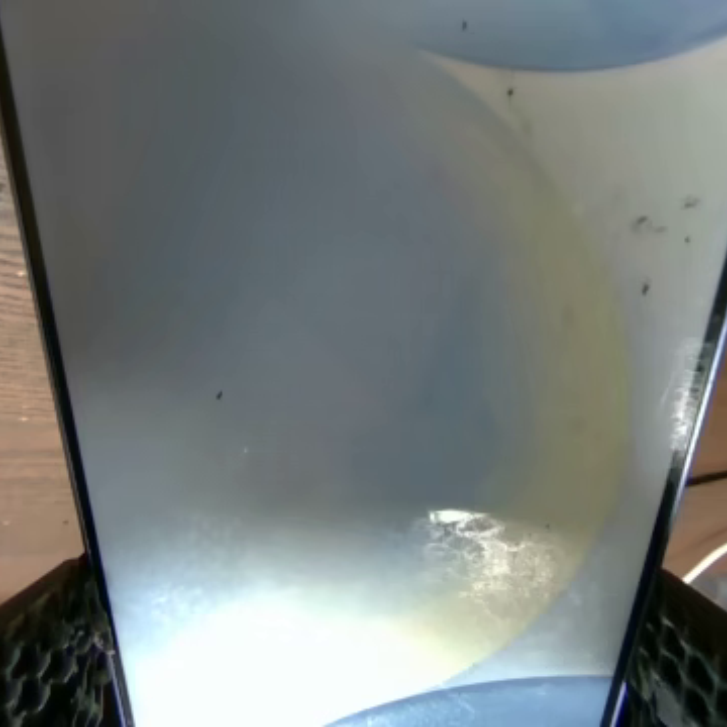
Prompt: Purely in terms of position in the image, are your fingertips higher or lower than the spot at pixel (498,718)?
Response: Higher.

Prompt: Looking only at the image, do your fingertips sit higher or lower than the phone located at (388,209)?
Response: Lower.

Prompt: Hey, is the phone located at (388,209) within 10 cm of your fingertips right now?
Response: Yep.

